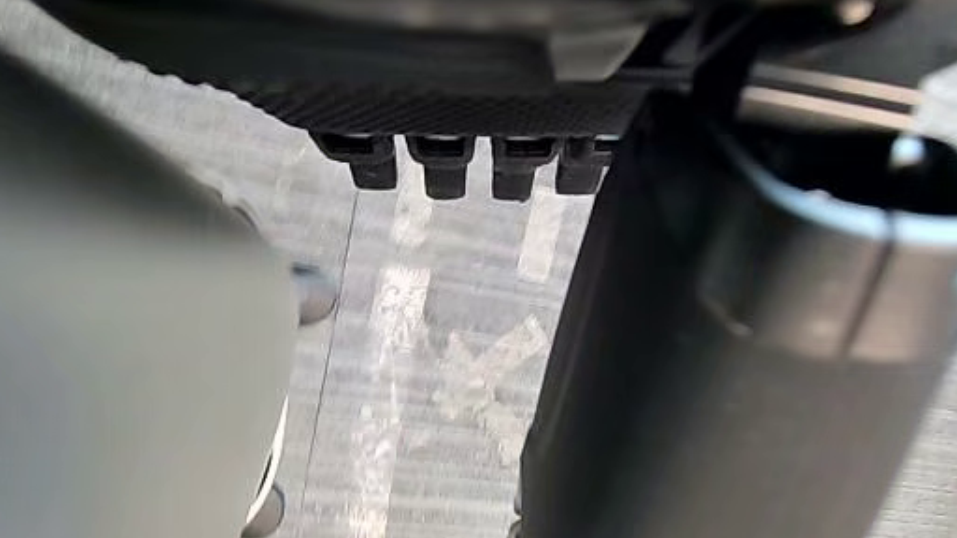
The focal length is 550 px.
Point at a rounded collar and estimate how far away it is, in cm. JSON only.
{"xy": [864, 226], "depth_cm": 4.2}
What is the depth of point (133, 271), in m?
0.149
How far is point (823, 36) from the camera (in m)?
0.046
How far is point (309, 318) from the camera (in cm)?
59.3
